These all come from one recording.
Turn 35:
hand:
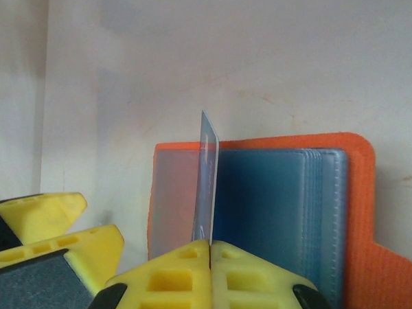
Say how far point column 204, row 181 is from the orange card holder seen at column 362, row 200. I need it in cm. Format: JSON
{"result_cm": 8}
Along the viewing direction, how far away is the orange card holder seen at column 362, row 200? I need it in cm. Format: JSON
{"result_cm": 8}
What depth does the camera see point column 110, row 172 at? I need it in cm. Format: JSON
{"result_cm": 26}
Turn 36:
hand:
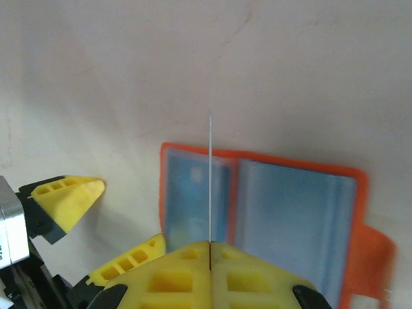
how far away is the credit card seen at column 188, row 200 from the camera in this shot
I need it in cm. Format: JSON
{"result_cm": 21}
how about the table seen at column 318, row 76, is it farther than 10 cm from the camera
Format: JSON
{"result": true}
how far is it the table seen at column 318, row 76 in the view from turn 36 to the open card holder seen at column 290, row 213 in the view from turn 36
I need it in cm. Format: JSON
{"result_cm": 8}
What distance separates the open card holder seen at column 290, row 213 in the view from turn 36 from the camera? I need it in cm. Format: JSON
{"result_cm": 17}
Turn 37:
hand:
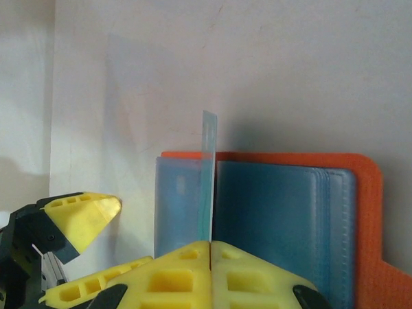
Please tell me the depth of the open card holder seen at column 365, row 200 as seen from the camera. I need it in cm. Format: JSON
{"result_cm": 8}
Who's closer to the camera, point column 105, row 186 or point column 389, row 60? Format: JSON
{"result": "point column 389, row 60"}
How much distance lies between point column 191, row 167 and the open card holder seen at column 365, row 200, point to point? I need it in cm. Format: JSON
{"result_cm": 9}
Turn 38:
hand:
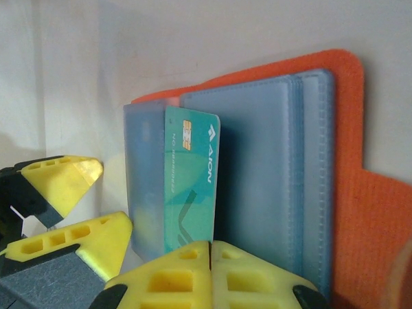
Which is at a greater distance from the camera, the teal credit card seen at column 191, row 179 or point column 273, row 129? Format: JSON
{"result": "teal credit card seen at column 191, row 179"}
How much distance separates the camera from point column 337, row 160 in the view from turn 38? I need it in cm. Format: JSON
{"result_cm": 7}
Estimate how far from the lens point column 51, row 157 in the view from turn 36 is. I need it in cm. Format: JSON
{"result_cm": 33}
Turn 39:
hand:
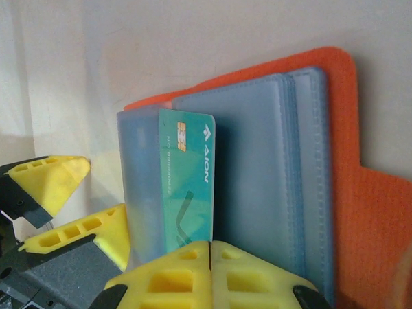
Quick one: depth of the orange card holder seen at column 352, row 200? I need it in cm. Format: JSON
{"result_cm": 7}
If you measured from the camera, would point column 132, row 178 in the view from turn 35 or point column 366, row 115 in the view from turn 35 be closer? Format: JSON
{"result": "point column 366, row 115 in the view from turn 35"}
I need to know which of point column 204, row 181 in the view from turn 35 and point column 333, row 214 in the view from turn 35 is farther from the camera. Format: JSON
{"result": "point column 204, row 181 in the view from turn 35"}
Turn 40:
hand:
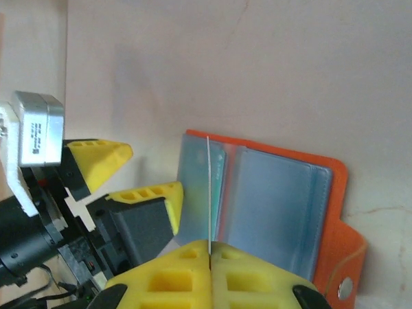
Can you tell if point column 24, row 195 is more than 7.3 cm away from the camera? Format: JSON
{"result": true}
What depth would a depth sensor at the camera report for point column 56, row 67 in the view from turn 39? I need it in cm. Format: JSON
{"result_cm": 33}
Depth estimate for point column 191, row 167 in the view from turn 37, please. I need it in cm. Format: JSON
{"result_cm": 15}
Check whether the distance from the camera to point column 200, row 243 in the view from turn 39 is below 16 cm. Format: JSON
{"result": true}
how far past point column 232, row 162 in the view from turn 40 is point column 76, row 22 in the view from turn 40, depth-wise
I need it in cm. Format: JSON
{"result_cm": 36}
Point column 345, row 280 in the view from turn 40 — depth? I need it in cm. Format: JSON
{"result_cm": 13}
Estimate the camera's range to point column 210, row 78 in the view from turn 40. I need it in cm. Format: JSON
{"result_cm": 22}
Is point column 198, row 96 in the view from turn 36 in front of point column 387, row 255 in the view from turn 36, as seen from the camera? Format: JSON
{"result": false}
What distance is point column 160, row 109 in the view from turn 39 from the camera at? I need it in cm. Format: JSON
{"result_cm": 12}
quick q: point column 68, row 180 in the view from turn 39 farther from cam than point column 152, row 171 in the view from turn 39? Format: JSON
{"result": true}
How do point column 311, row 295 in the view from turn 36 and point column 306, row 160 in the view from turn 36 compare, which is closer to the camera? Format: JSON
{"result": "point column 311, row 295 in the view from turn 36"}
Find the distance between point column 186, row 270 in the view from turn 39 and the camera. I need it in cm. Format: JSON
{"result_cm": 7}
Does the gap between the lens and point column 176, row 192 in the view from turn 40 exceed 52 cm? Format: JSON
{"result": false}
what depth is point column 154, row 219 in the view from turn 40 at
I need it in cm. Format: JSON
{"result_cm": 19}
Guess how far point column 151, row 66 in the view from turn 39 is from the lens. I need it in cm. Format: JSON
{"result_cm": 15}
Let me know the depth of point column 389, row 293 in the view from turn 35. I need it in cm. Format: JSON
{"result_cm": 7}
